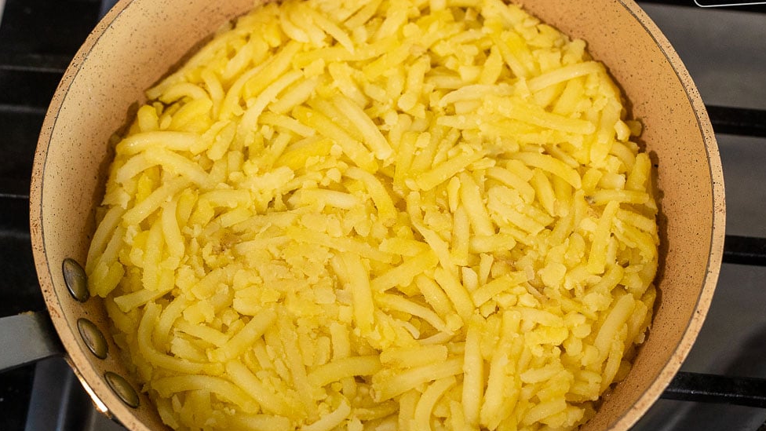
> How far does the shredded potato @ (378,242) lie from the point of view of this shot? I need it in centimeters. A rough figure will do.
38
